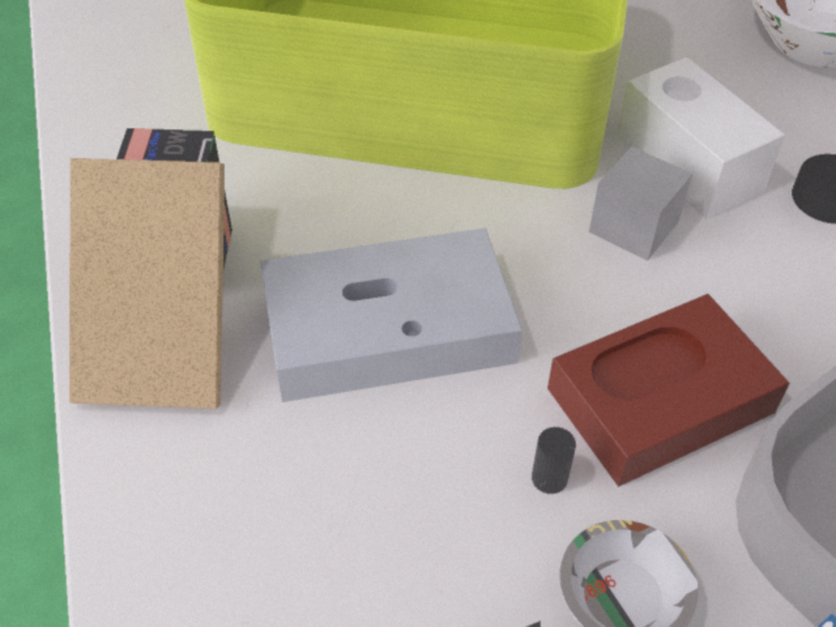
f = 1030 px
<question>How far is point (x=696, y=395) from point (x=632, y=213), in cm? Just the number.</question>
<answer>11</answer>
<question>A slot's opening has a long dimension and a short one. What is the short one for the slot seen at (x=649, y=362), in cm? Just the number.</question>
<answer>3</answer>
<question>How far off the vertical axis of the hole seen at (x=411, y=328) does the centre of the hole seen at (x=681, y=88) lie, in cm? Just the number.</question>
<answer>22</answer>
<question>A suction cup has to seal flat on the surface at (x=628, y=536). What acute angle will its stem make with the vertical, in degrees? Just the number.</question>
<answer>68</answer>
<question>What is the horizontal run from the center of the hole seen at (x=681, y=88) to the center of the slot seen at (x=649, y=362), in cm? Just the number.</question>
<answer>18</answer>
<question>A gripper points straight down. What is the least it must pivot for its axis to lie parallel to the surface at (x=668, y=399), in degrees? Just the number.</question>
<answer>90</answer>
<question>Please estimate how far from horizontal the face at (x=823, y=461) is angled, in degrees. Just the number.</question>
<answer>0</answer>
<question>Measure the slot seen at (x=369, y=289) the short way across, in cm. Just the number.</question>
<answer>1</answer>
